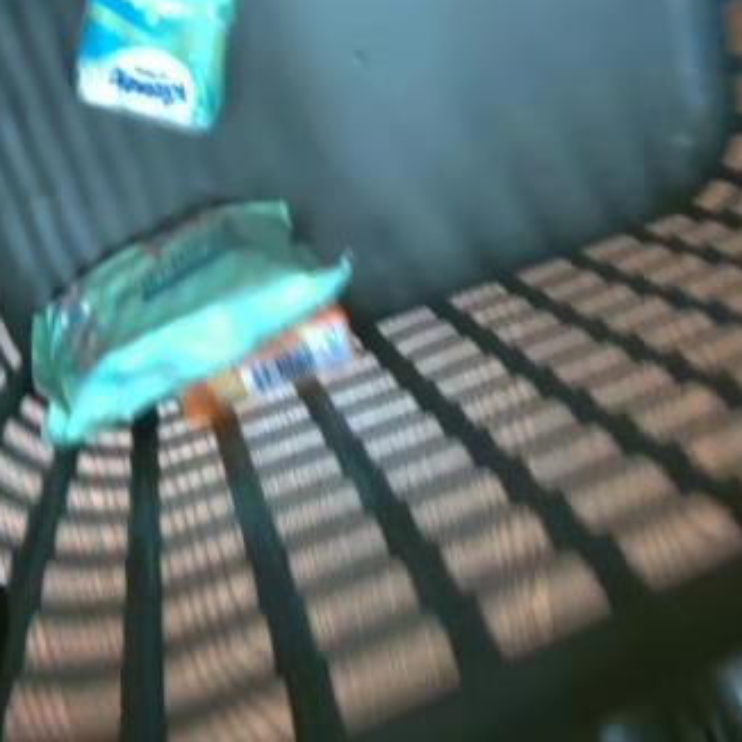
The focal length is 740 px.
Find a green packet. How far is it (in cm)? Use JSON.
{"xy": [178, 306], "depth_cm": 28.0}
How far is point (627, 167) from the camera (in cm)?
37.7
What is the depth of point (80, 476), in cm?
25.9
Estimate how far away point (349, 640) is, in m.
0.168
